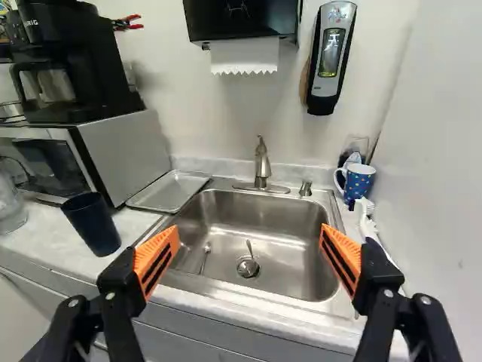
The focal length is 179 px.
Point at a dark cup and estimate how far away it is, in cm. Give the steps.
Position in the image: (92, 224)
Endpoints: (76, 195), (115, 250)
Span in the image = sqrt((115 - 76)^2 + (250 - 195)^2) = 67 px
Actual span ≈ 18.3 cm
Distance from the camera = focal length * actual span / span in the image = 179 * 18.3 / 67 = 48.9 cm
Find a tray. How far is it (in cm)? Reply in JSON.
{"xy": [170, 190], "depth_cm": 81.3}
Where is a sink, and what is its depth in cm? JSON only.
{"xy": [304, 259], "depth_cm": 71.3}
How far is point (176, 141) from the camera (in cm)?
91.7
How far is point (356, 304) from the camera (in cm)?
11.9
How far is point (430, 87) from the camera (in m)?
0.398
